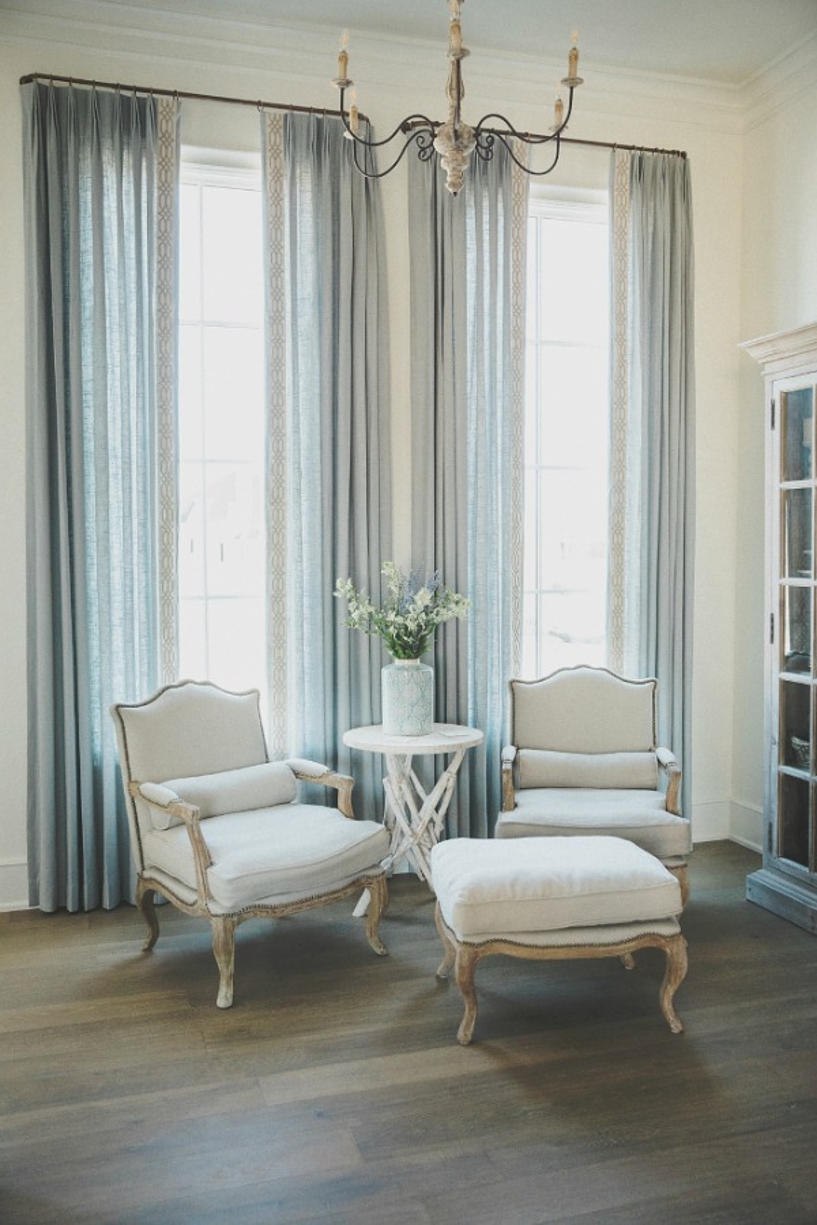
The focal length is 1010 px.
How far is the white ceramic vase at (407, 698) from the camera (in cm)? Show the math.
Endpoints: (408, 660), (408, 736)
True size ≈ 31.9 cm
Size in the image = 736 − 660 = 76 px
Depth = focal length × true size / size in the image = 1010 × 31.9 / 76 = 423.9 cm
